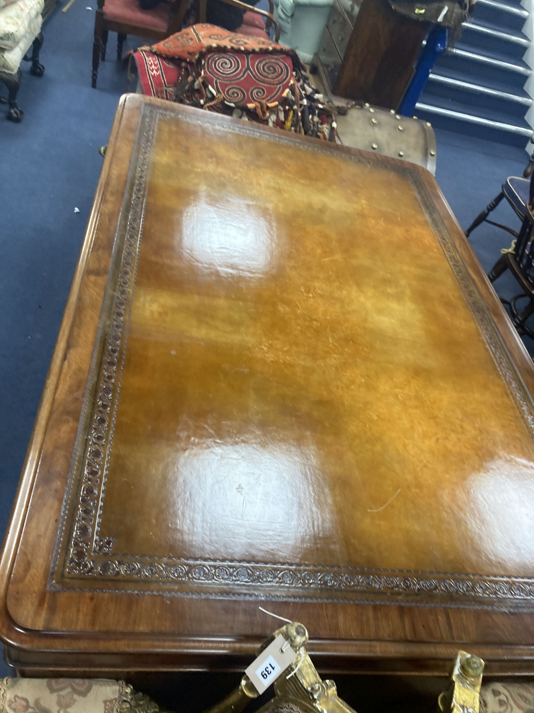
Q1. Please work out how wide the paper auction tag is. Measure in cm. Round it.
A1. Approximately 4 cm

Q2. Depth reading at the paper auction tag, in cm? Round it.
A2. Approximately 89 cm

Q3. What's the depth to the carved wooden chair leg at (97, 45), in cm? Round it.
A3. Approximately 251 cm

